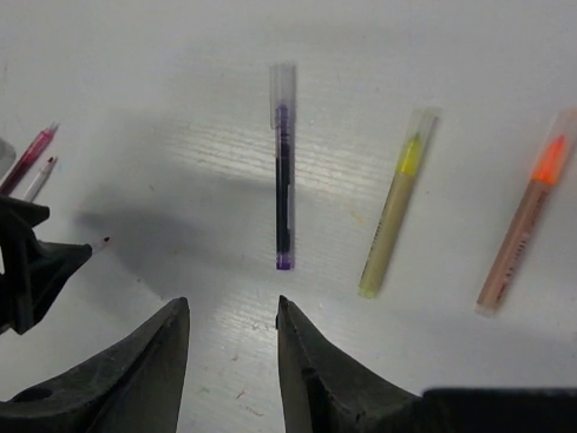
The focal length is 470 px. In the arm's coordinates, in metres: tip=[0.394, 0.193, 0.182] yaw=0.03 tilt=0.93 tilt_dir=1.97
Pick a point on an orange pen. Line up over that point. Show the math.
Orange pen: pixel (559, 143)
Spot straight below the gripper: (359, 273)
Gap right in the picture ≈ 0.110 m
Gap up in the picture ≈ 0.074 m
Picture right, in the arm's axes = (cos(yaw), sin(yaw)) = (cos(0.03), sin(0.03)) = (1.000, 0.030)
Picture up, in the arm's axes = (-sin(yaw), cos(yaw)) = (-0.030, 1.000)
Move = gap right * picture right + gap up * picture up = 0.110 * (1.000, 0.030) + 0.074 * (-0.030, 1.000) = (0.108, 0.077) m
New position = tip + move = (0.394, 0.193) + (0.108, 0.077) = (0.502, 0.270) m
Length of the move = sqrt(0.108^2 + 0.077^2) = 0.133 m
Lined up already (within 0.02 m)? 0.133 >= 0.02, so no
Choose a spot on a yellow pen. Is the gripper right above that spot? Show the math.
Yellow pen: pixel (423, 119)
Spot straight below the gripper: (359, 273)
Gap right in the picture ≈ 0.040 m
Gap up in the picture ≈ 0.094 m
Picture right, in the arm's axes = (cos(yaw), sin(yaw)) = (cos(0.03), sin(0.03)) = (1.000, 0.030)
Picture up, in the arm's axes = (-sin(yaw), cos(yaw)) = (-0.030, 1.000)
Move = gap right * picture right + gap up * picture up = 0.040 * (1.000, 0.030) + 0.094 * (-0.030, 1.000) = (0.037, 0.095) m
New position = tip + move = (0.394, 0.193) + (0.037, 0.095) = (0.431, 0.288) m
Length of the move = sqrt(0.037^2 + 0.095^2) = 0.102 m
Lined up (within 0.02 m)? 0.102 >= 0.02, so no
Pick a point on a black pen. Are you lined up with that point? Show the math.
Black pen: pixel (281, 72)
Spot straight below the gripper: (359, 273)
Gap right in the picture ≈ -0.053 m
Gap up in the picture ≈ 0.137 m
Picture right, in the arm's axes = (cos(yaw), sin(yaw)) = (cos(0.03), sin(0.03)) = (1.000, 0.030)
Picture up, in the arm's axes = (-sin(yaw), cos(yaw)) = (-0.030, 1.000)
Move = gap right * picture right + gap up * picture up = -0.053 * (1.000, 0.030) + 0.137 * (-0.030, 1.000) = (-0.057, 0.135) m
New position = tip + move = (0.394, 0.193) + (-0.057, 0.135) = (0.337, 0.328) m
Length of the move = sqrt((-0.057)^2 + 0.135^2) = 0.147 m
Lined up (within 0.02 m)? 0.147 >= 0.02, so no
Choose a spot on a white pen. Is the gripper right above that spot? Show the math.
White pen: pixel (43, 175)
Spot straight below the gripper: (359, 273)
Gap right in the picture ≈ -0.285 m
Gap up in the picture ≈ 0.081 m
Picture right, in the arm's axes = (cos(yaw), sin(yaw)) = (cos(0.03), sin(0.03)) = (1.000, 0.030)
Picture up, in the arm's axes = (-sin(yaw), cos(yaw)) = (-0.030, 1.000)
Move = gap right * picture right + gap up * picture up = -0.285 * (1.000, 0.030) + 0.081 * (-0.030, 1.000) = (-0.287, 0.072) m
New position = tip + move = (0.394, 0.193) + (-0.287, 0.072) = (0.107, 0.265) m
Length of the move = sqrt((-0.287)^2 + 0.072^2) = 0.296 m
Lined up (within 0.02 m)? 0.296 >= 0.02, so no
